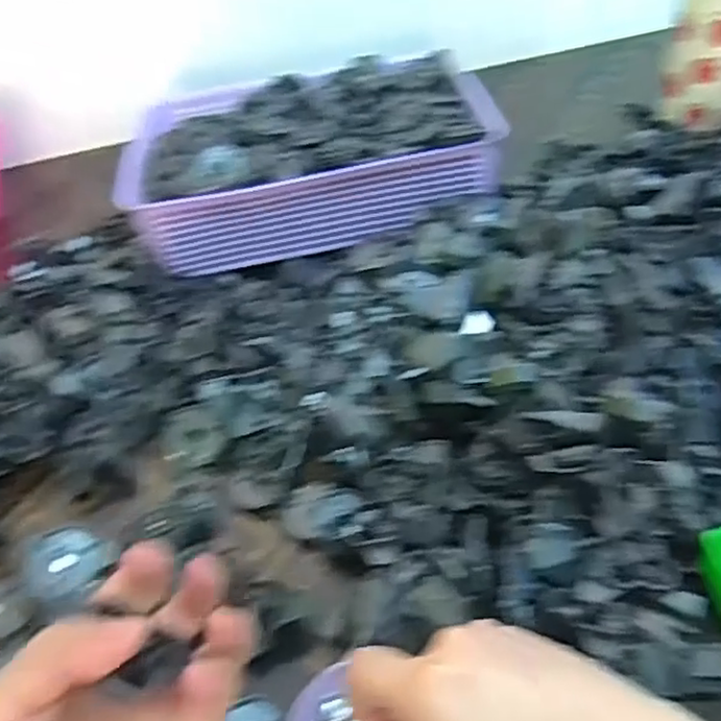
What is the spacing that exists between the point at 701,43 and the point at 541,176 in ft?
0.61

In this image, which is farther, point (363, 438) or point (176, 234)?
point (176, 234)

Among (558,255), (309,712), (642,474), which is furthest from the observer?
(558,255)

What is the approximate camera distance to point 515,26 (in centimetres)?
79.1

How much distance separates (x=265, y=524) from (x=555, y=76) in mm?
647

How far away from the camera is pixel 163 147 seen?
2.190 ft

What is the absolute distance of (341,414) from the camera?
48.7 cm

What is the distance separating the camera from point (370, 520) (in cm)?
45.7

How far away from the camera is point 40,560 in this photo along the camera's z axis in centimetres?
45.6

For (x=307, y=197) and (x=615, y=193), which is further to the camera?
(x=307, y=197)

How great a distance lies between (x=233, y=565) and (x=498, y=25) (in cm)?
64.9

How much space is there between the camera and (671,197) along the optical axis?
511 millimetres

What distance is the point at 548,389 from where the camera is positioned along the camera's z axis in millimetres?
461

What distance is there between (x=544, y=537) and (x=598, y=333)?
0.442ft

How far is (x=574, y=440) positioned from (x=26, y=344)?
42.5cm

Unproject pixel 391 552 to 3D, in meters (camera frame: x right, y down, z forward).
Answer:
(0.019, 0.113, 0.430)

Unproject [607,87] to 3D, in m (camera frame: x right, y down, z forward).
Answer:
(0.291, -0.321, 0.826)

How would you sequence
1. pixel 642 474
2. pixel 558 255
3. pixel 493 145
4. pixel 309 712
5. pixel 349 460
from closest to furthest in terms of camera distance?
pixel 309 712, pixel 642 474, pixel 349 460, pixel 558 255, pixel 493 145

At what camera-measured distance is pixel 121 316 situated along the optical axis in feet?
1.85

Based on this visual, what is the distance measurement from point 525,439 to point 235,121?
0.43 metres

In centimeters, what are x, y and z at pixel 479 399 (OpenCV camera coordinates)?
(7.8, 2.5, 46.7)

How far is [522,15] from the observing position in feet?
2.57

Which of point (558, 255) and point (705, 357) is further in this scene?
point (558, 255)
